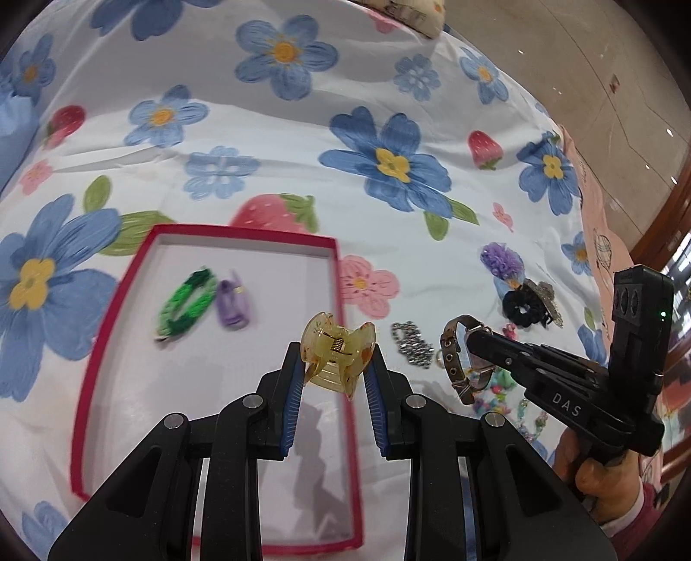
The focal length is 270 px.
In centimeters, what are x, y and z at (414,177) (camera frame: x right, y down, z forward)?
(16.1, -21.2, 48.0)

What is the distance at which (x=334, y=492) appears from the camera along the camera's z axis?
0.496 feet

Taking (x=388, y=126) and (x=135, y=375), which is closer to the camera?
(x=135, y=375)

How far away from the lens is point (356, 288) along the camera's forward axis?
28.9 cm

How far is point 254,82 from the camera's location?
336 mm

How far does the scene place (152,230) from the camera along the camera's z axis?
244 millimetres

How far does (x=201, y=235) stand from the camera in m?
0.269

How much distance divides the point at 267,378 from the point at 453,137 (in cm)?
63.2

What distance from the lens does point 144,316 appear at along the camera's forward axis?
0.669ft

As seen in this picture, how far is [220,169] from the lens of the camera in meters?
0.338

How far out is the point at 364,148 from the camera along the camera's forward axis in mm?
451

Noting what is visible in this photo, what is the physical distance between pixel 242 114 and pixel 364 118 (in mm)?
228

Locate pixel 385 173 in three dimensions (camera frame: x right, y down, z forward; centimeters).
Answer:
(9.6, -20.1, 45.0)

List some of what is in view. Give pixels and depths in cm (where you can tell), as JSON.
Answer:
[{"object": "red tray", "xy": [103, 341]}, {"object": "watch", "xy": [453, 357], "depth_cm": 15.4}, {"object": "silver chain", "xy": [412, 342]}, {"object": "purple clip", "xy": [233, 302], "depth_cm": 22.3}, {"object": "green braided band", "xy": [185, 302]}]

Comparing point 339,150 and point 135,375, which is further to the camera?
point 339,150

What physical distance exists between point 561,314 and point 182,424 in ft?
1.989

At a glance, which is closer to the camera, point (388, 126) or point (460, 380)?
point (460, 380)

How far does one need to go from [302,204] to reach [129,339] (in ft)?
0.839
